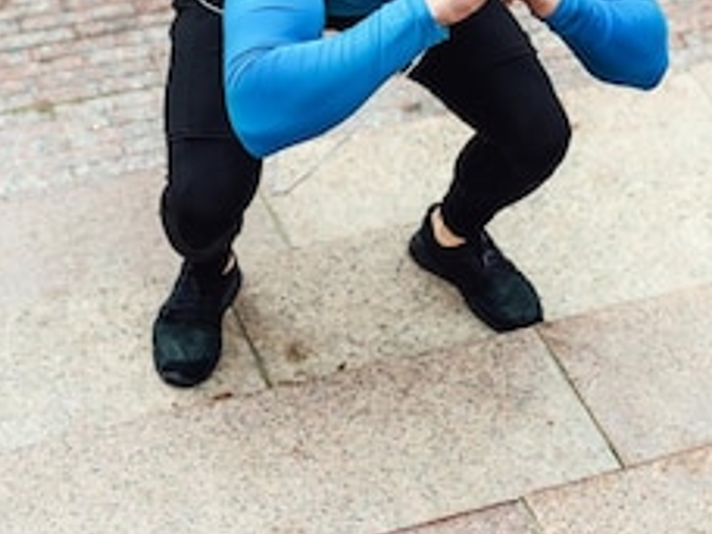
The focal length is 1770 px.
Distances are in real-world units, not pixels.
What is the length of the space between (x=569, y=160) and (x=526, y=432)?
3.89 feet

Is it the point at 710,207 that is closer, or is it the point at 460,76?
the point at 460,76

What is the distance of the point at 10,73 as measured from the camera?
5.60 m

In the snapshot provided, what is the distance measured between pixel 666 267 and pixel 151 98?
5.58 ft

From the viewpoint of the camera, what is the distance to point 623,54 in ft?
12.6

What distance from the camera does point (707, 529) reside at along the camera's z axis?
4.10 m

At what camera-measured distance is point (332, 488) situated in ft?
13.7

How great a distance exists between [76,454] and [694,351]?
1.59 m

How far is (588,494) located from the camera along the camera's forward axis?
4168 mm

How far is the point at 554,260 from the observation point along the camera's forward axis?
488 centimetres

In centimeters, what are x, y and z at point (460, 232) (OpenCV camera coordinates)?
(27, -9, 458)

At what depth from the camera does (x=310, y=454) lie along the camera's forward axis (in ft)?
13.9

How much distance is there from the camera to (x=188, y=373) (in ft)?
14.4

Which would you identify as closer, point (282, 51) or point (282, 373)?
point (282, 51)

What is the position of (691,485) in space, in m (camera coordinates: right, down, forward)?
(0.78, 0.51, 4.20)

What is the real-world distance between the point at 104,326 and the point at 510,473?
3.72 ft

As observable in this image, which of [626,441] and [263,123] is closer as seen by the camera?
[263,123]

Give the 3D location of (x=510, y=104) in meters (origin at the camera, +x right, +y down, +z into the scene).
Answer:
(0.36, -0.38, 4.13)

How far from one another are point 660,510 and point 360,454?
704 mm

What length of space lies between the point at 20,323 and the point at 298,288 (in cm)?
74

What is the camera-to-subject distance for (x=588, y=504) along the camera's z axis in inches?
163
